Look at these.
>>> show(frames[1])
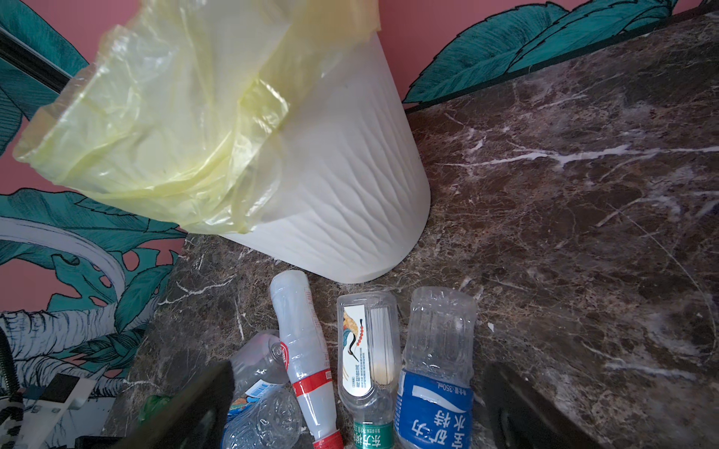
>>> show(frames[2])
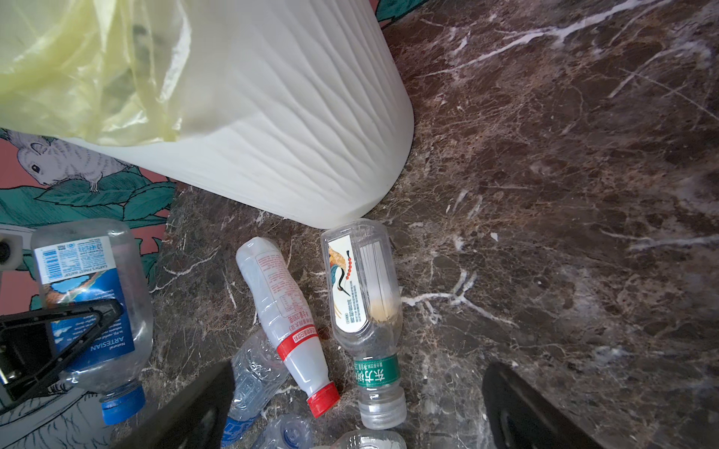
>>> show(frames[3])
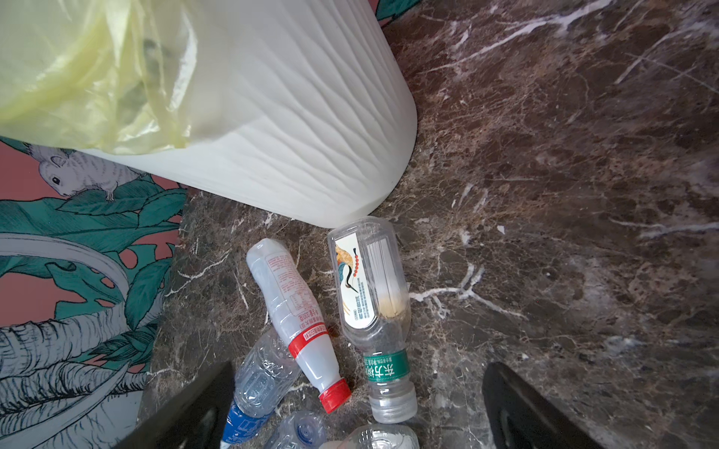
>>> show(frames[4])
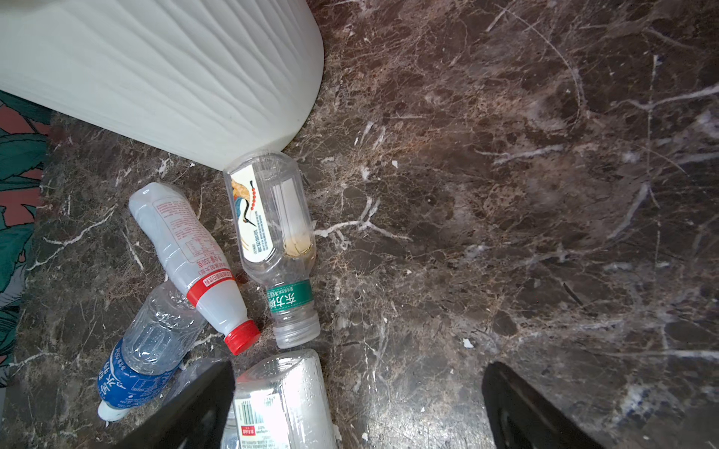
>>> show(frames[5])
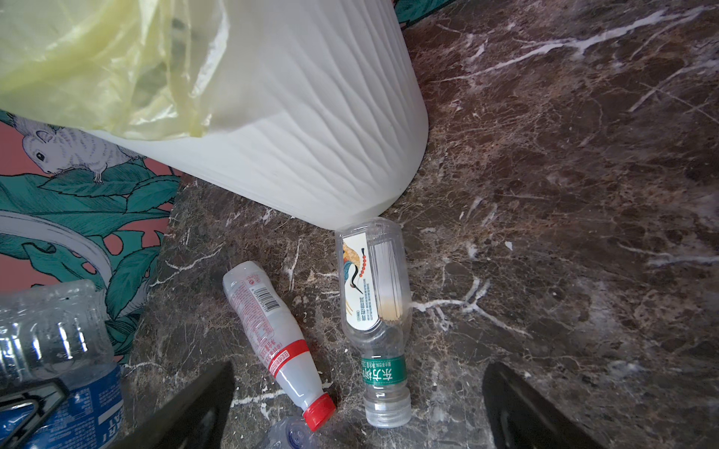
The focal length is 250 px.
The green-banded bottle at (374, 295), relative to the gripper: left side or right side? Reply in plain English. Horizontally, the green-banded bottle at (374, 295) is offset from the gripper to the right.
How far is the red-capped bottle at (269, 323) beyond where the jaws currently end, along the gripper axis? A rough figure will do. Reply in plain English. Along the gripper's pointing direction, the red-capped bottle at (269, 323) lies ahead of the fingertips by 15 cm.
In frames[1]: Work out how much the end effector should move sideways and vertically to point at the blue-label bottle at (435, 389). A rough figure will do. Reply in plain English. Centering the claw on the blue-label bottle at (435, 389) means moving it 6 cm to the right and 11 cm down.
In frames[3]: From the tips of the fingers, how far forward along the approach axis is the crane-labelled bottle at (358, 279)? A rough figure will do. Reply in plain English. Only counting the approach direction, the crane-labelled bottle at (358, 279) is forward of the fingertip plane by 12 cm.
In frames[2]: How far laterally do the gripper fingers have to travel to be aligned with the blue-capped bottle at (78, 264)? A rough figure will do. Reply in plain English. For the fingers to line up with the blue-capped bottle at (78, 264), the hand should shift 24 cm to the left.
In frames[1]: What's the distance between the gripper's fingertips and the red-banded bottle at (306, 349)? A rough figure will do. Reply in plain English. The red-banded bottle at (306, 349) sits 22 cm from the gripper's fingertips.
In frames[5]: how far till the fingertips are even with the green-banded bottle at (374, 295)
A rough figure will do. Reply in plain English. Projected onto the approach axis, the distance from the fingertips to the green-banded bottle at (374, 295) comes to 11 cm.
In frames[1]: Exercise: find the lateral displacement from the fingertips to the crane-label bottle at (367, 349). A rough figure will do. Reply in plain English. For the fingers to line up with the crane-label bottle at (367, 349), the hand should shift 1 cm to the right.
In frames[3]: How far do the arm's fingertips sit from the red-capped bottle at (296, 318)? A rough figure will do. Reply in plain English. Straight-line range from the fingertips to the red-capped bottle at (296, 318): 19 cm.
